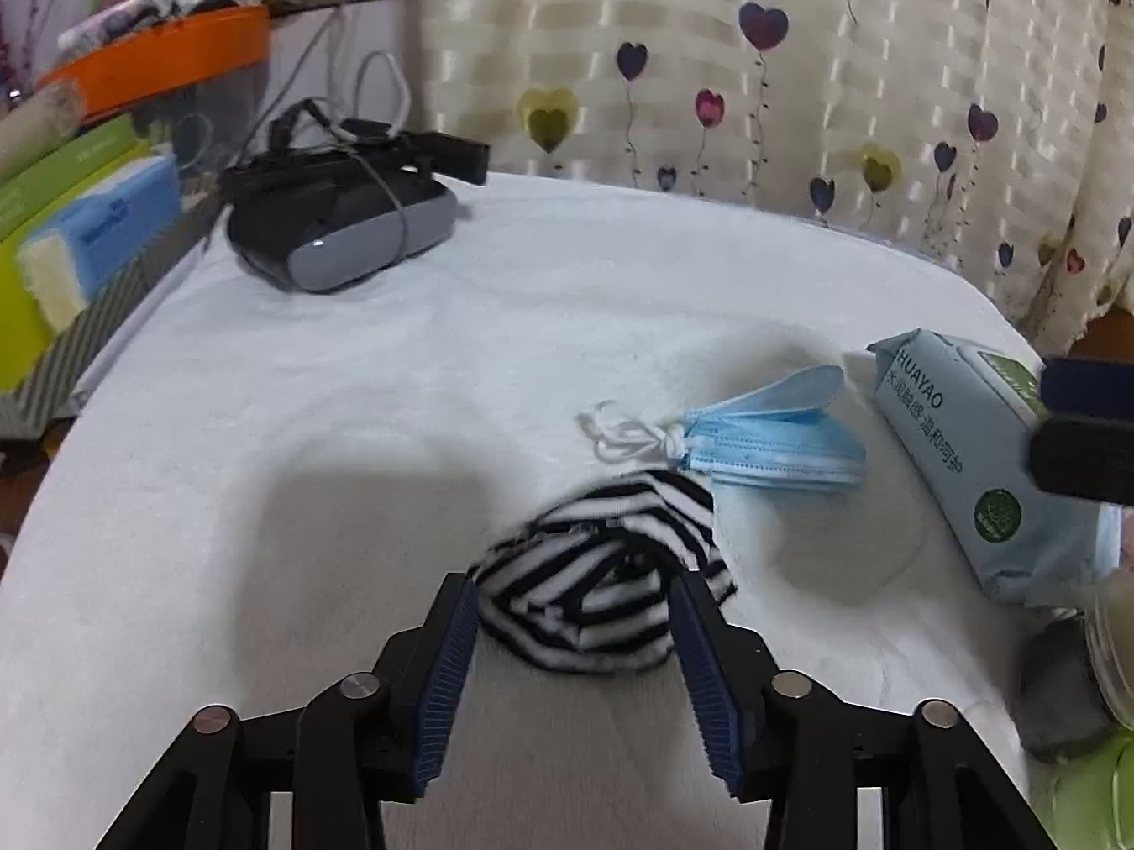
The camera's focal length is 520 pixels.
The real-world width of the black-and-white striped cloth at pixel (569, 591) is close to 7.3 centimeters.
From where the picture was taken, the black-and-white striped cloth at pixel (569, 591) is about 14.3 centimeters away.
